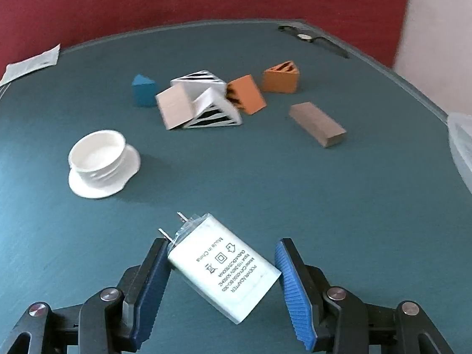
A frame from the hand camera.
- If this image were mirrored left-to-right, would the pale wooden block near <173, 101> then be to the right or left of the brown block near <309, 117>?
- right
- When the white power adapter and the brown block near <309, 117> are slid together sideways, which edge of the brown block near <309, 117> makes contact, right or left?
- left
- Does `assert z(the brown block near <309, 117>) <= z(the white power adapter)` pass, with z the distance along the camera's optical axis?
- no
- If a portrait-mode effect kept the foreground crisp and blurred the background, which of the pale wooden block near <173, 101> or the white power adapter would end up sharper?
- the white power adapter
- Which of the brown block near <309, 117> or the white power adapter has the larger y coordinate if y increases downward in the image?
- the white power adapter
